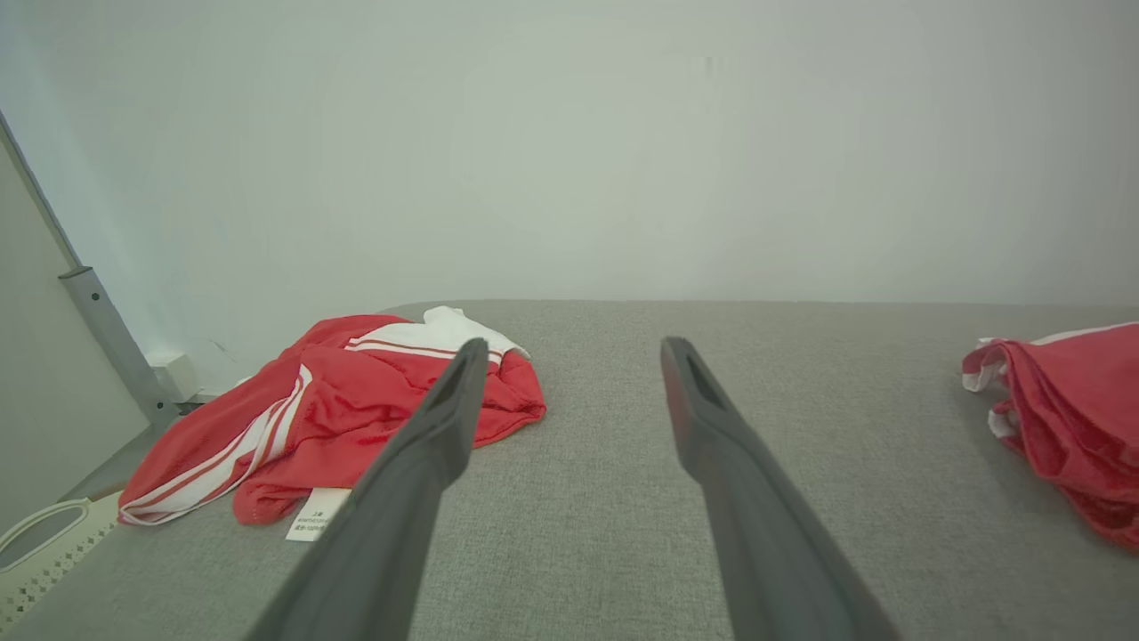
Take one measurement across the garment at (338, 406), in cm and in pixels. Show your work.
Physical size ≈ 28.3 cm
Endpoints: (129, 482), (514, 343)
Size in the image = √((514 − 129)² + (482 − 343)²) = 409 px
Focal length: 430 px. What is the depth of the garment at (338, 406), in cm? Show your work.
Depth = focal length × physical size ÷ size in the image = 430 × 28.3 ÷ 409 = 29.8 cm
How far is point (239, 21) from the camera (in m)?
0.54
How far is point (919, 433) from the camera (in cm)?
26.8
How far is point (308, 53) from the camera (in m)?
0.55
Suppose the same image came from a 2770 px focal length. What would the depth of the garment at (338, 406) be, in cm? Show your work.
Depth = focal length × physical size ÷ size in the image = 2770 × 28.3 ÷ 409 = 191.7 cm
